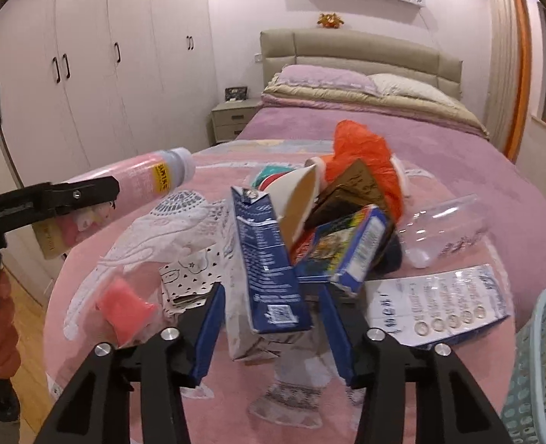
Measured from the camera, the spot at [131, 216] is 29.5cm away.
The Euclidean distance from the spot at [160, 250] to the spot at [323, 344] measures 19.5cm.
From the lens, the spot at [266, 56] is about 172.9cm away.
The direct distance between the spot at [266, 56] and the spot at [131, 216] works out to 205.6cm.
Taking depth into account, the spot at [189, 96] and the spot at [146, 327] are 196.3cm apart.
The spot at [323, 344] is at a depth of 15.8cm.
From where the picture was taken, the spot at [189, 96] is about 166.8cm away.
The estimated depth of the spot at [190, 115] from the camera is 174.3cm.
